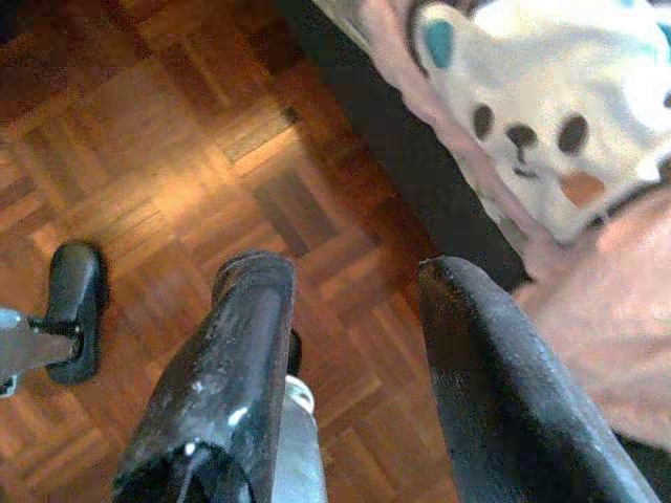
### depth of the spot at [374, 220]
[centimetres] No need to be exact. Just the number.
67

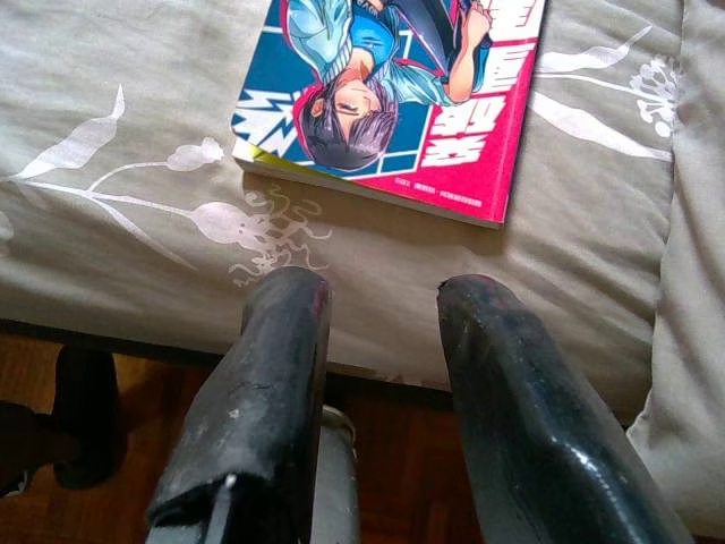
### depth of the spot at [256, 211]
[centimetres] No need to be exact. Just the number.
24

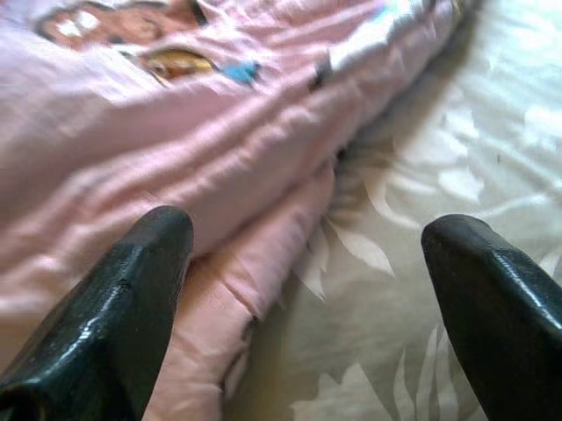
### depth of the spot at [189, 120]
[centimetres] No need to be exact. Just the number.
19

